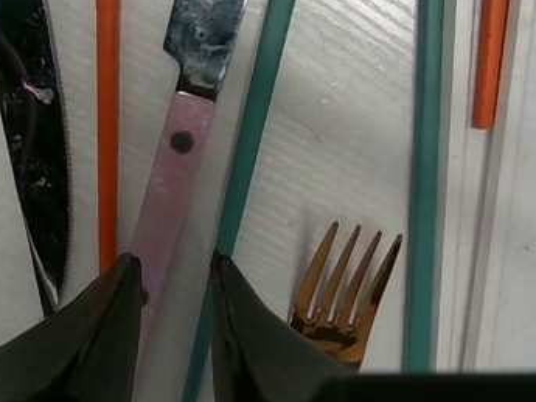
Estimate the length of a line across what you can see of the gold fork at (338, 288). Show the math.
True size ≈ 2.3 cm
Edge pixels: (304, 277), (379, 302)
Size in the image = √((379 − 304)² + (302 − 277)²) = 79 px
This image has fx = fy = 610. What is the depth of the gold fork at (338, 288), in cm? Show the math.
Depth = focal length × true size / size in the image = 610 × 2.3 / 79 = 17.8 cm
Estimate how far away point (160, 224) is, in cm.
17.2
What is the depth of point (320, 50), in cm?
15.7
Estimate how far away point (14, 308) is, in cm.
18.4
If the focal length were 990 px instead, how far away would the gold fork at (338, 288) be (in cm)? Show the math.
Depth = focal length × true size / size in the image = 990 × 2.3 / 79 = 28.8 cm
